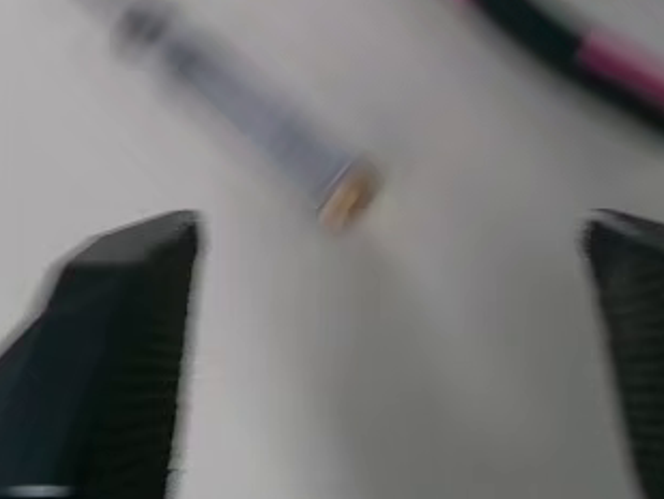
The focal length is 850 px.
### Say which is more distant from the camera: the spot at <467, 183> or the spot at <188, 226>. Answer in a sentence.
Of the two, the spot at <467, 183> and the spot at <188, 226>, the farther is the spot at <467, 183>.

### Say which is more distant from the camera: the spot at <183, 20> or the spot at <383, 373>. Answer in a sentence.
Of the two, the spot at <183, 20> and the spot at <383, 373>, the farther is the spot at <183, 20>.

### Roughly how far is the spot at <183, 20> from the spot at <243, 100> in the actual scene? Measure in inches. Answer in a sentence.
Between the spot at <183, 20> and the spot at <243, 100>, the distance is 1 in.

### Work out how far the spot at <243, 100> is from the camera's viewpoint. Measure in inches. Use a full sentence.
The distance between the camera and the spot at <243, 100> comes out to 7 in.

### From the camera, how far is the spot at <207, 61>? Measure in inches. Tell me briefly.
The spot at <207, 61> is at a depth of 7 in.

